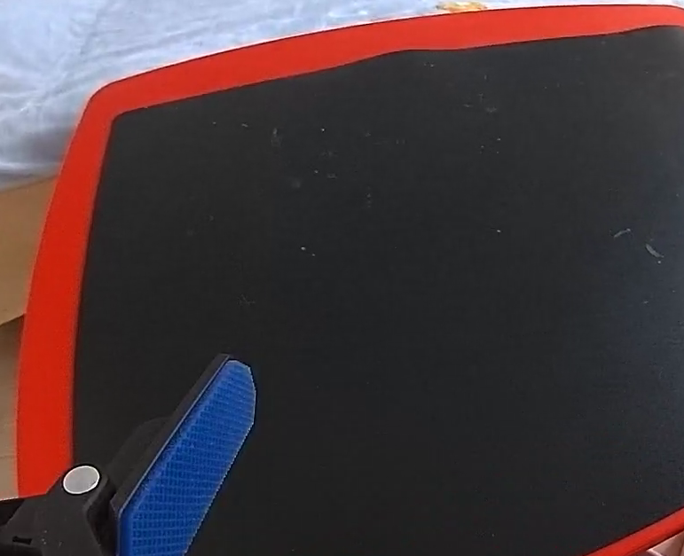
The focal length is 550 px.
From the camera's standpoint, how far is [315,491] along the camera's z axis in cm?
26.1

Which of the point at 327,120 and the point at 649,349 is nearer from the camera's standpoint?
the point at 649,349

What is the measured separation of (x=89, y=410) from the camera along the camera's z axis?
0.301 meters

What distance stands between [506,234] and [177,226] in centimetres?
22.9

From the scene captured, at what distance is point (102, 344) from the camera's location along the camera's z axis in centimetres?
32.7

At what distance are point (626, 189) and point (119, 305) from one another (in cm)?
36.4

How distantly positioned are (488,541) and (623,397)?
0.108m

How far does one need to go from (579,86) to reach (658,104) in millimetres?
76

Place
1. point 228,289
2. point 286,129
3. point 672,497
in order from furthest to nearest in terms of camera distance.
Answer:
1. point 286,129
2. point 228,289
3. point 672,497

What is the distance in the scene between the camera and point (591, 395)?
0.874 ft

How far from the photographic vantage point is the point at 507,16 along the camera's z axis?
52.4 centimetres

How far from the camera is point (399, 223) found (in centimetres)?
35.9

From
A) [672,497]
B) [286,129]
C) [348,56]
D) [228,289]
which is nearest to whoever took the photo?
[672,497]

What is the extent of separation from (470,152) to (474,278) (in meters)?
0.119

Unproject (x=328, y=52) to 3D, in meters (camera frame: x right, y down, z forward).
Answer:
(-0.020, -0.216, 0.502)

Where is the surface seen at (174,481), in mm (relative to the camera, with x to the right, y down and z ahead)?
(-31, 36, 90)

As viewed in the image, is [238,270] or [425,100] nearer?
[238,270]

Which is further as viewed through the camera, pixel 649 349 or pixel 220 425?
pixel 649 349

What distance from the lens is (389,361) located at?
0.299 metres

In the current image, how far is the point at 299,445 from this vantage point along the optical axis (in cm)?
27.6

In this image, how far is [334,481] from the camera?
10.34 inches

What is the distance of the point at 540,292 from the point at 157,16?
0.733 m

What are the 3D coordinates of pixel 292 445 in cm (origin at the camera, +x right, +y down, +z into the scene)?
(-2.9, 8.7, 27.7)
